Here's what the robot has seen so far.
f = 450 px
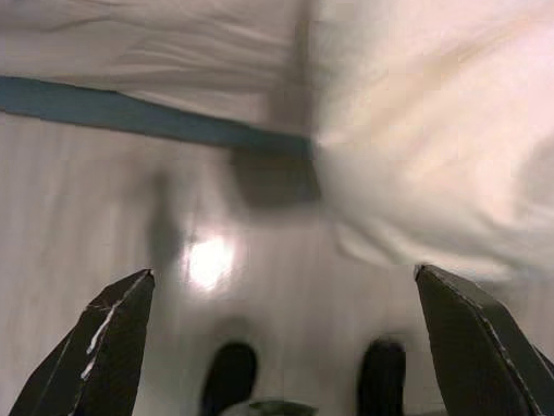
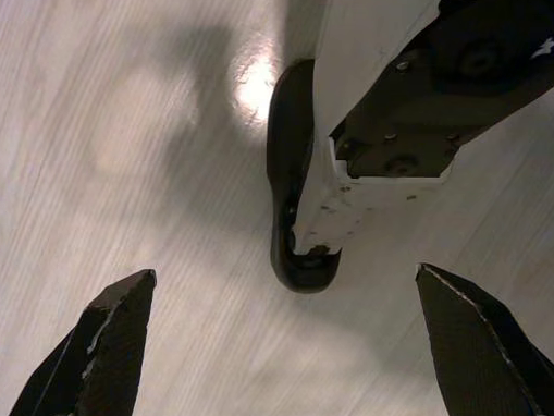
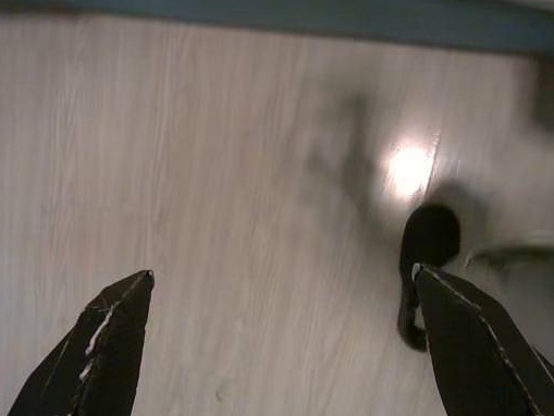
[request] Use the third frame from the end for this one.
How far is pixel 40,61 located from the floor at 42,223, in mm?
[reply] It comes to 345 mm.
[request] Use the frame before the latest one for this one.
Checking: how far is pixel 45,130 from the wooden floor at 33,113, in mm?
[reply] Straight line: 18 mm.
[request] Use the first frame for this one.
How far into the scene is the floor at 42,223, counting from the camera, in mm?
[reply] 633 mm or so.
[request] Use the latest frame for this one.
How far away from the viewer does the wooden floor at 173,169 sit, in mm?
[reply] Maybe 651 mm.
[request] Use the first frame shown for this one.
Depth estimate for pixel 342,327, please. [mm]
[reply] Around 676 mm.
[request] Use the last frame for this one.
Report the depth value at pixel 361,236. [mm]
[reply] Pixel 361,236 sits about 606 mm away.
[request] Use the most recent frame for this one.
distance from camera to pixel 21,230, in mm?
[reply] It's roughly 738 mm from the lens.
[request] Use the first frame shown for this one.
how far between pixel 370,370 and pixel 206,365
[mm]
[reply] About 243 mm apart.
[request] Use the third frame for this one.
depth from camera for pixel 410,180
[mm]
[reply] 588 mm from the camera.
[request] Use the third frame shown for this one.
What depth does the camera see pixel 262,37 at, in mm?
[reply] The camera is 607 mm from pixel 262,37.
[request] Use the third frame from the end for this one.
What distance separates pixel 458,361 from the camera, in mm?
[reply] I'd say 93 mm.
